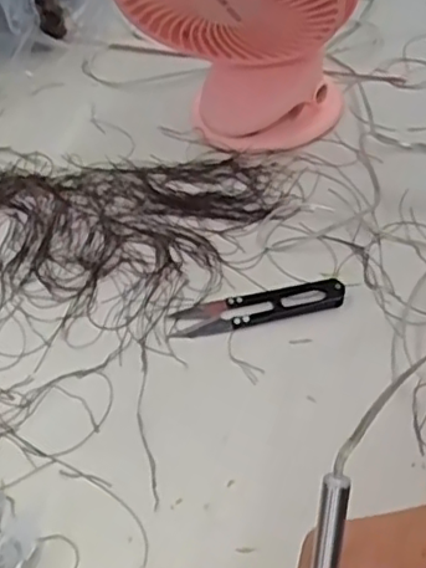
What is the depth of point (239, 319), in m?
0.404
